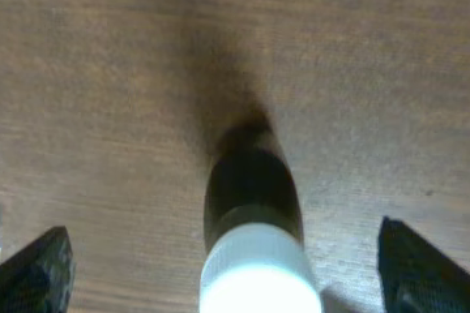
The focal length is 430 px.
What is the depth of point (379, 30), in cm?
20.6
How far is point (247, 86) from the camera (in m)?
0.213
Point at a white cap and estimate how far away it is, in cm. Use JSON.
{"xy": [259, 296], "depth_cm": 10.3}
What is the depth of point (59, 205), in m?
0.226
